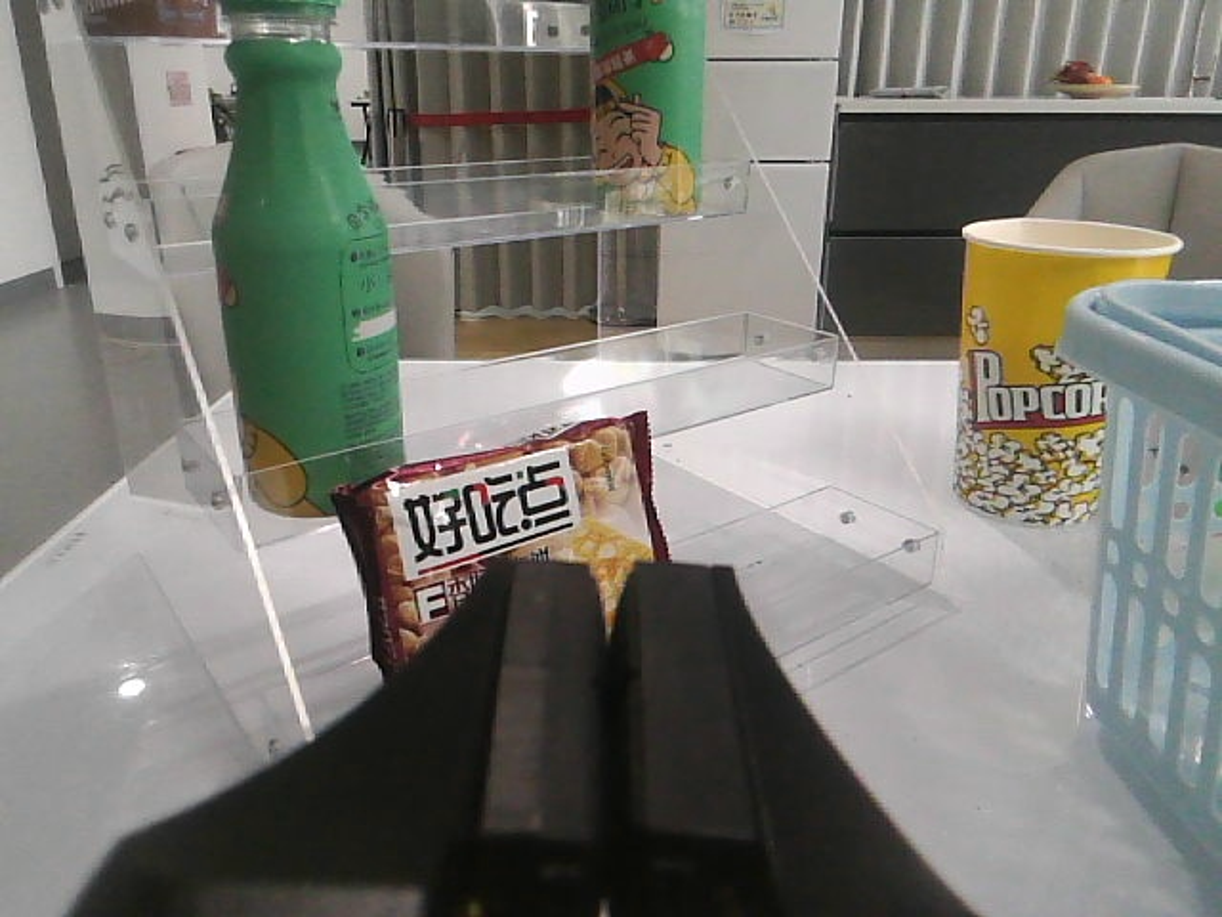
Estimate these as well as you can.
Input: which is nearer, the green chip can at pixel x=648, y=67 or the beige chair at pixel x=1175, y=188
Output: green chip can
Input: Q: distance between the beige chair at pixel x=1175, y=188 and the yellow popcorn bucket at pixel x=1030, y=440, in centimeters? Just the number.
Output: 153.5
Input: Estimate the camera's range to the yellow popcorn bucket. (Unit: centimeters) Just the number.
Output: 57.3
